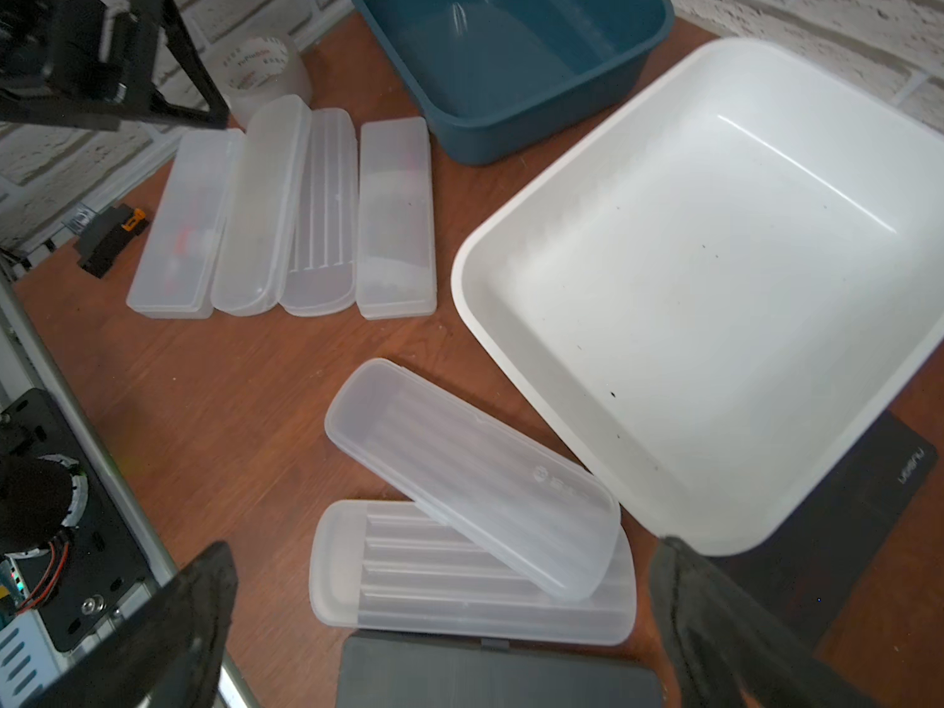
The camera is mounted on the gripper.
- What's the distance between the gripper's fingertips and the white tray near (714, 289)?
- 0.343 meters
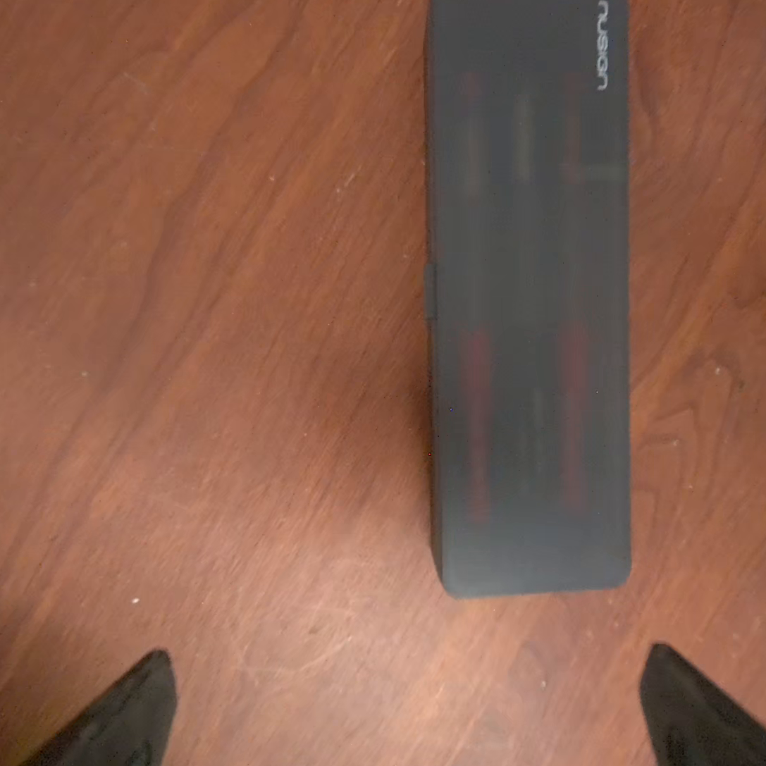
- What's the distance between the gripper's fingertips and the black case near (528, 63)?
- 0.180 meters
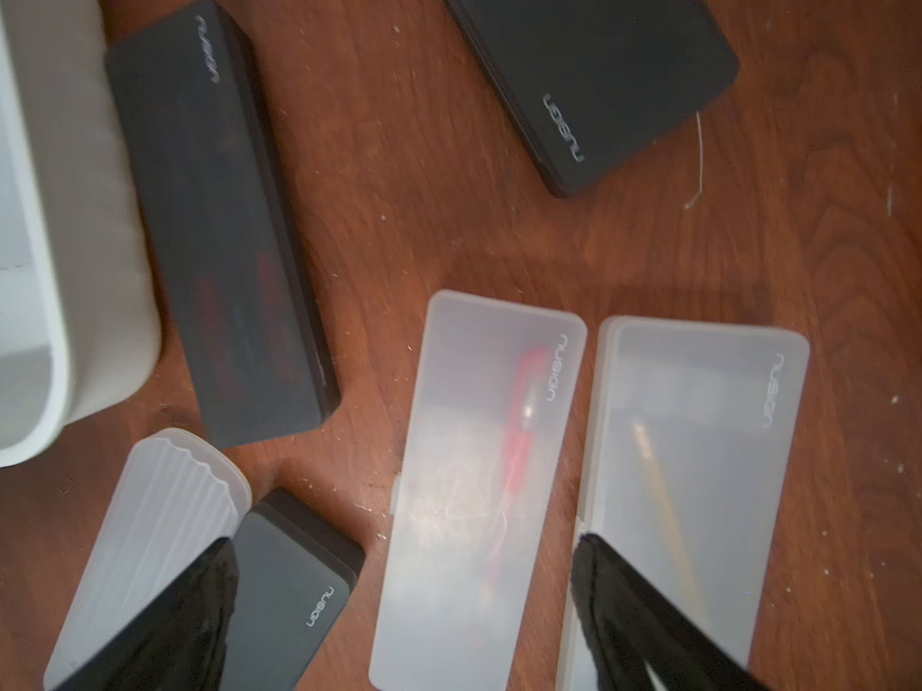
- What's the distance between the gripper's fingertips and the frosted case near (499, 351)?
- 0.101 meters
